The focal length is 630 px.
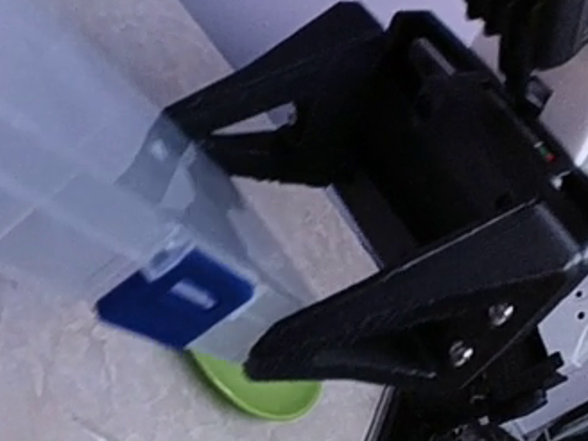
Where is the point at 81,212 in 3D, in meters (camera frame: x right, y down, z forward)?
(-0.028, -0.001, 0.081)

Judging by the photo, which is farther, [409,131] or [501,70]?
[409,131]

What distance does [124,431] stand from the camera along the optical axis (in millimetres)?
319

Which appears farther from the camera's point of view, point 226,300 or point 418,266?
point 418,266

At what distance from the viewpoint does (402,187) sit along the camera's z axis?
204 millimetres

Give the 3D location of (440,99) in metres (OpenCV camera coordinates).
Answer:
(0.043, -0.034, 0.179)

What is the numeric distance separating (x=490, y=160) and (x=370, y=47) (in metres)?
0.05

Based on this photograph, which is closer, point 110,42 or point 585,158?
point 585,158

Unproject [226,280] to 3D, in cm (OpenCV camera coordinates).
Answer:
(-1.2, 1.0, 11.0)

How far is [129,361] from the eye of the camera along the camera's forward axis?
348mm

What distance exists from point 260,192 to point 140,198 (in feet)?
1.59

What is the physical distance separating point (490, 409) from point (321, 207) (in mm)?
268

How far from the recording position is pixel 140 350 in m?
0.36

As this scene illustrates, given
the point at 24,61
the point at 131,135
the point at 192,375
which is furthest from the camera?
the point at 192,375

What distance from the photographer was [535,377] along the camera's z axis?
0.50 meters

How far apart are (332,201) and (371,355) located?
1.748 ft

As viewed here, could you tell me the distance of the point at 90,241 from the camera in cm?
8.6

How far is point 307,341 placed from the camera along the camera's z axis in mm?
138

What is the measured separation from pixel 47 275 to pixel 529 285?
0.11 metres

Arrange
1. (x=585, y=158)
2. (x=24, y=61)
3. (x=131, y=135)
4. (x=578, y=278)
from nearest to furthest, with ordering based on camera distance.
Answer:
(x=24, y=61)
(x=131, y=135)
(x=578, y=278)
(x=585, y=158)

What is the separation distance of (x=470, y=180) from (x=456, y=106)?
0.02m

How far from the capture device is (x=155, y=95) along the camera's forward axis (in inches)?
20.25

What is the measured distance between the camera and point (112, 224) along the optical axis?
86 millimetres
